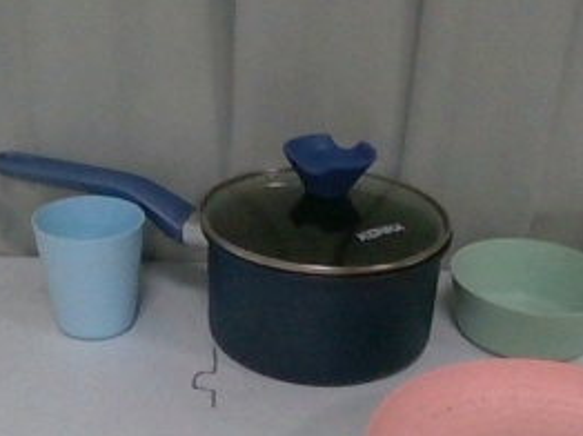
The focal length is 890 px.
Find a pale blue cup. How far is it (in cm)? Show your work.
Position in the image: (85, 234)
Endpoints: (87, 196), (87, 339)
Span in pixels = 339 − 196 = 143 px
True span ≈ 10.2 cm
Depth = focal length × true span / span in pixels = 890 × 10.2 / 143 = 63.5 cm
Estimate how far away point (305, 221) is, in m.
0.579
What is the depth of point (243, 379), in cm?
58.7
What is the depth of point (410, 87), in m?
0.631
